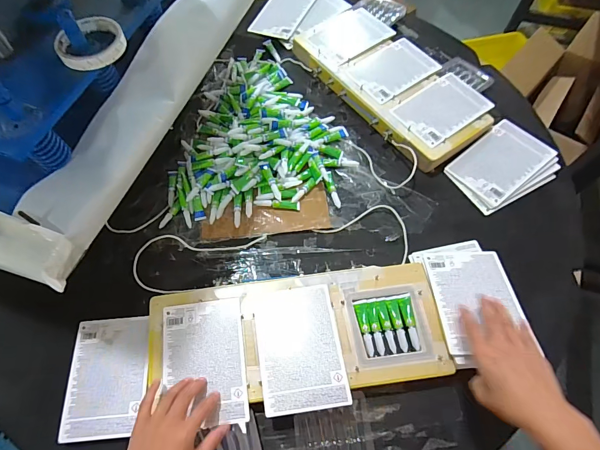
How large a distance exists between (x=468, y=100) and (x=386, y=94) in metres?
0.156

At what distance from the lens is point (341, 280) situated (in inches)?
21.02

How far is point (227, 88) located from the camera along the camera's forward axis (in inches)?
29.37

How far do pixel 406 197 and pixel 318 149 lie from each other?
0.187 meters

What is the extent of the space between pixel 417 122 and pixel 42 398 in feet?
2.578

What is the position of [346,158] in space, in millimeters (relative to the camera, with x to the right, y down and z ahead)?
(87, -125, 683)

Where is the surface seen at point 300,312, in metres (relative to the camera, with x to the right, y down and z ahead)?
(0.000, 0.131, 0.506)

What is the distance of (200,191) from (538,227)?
1.929ft

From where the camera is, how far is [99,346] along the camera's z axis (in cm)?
49.5

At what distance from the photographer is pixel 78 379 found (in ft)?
1.538

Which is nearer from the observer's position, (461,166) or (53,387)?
(53,387)

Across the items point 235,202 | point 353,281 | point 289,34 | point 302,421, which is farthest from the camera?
point 289,34

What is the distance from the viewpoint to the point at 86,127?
48.5cm

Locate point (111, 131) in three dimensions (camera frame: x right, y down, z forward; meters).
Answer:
(-0.272, -0.133, 0.486)

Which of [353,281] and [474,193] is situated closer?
[353,281]

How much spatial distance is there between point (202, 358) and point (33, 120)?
37.8 centimetres

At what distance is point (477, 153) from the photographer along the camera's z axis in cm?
69.6

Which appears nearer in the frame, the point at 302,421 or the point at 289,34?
the point at 302,421

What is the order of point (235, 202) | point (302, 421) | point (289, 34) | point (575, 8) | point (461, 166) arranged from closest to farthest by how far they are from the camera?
point (302, 421) < point (235, 202) < point (461, 166) < point (289, 34) < point (575, 8)

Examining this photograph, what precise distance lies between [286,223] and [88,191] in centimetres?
31.1

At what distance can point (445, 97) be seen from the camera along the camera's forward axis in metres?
0.719

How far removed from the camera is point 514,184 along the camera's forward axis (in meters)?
0.659

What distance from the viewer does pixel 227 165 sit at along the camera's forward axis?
2.077 feet
